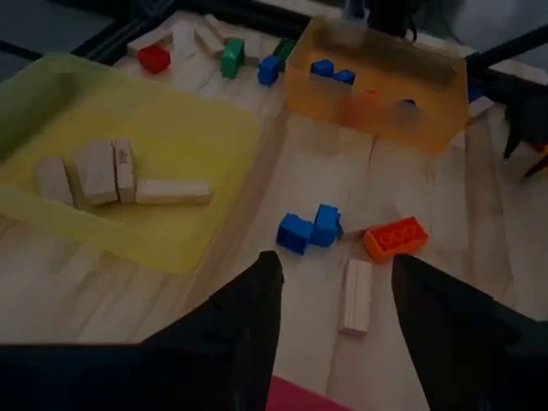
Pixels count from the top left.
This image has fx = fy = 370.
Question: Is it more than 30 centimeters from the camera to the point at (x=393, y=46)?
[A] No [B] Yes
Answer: [B]

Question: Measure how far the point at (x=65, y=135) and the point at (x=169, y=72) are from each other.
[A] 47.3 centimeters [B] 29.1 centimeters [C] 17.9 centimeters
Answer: [C]

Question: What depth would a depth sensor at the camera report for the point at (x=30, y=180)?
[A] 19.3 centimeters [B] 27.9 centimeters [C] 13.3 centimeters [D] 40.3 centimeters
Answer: [D]

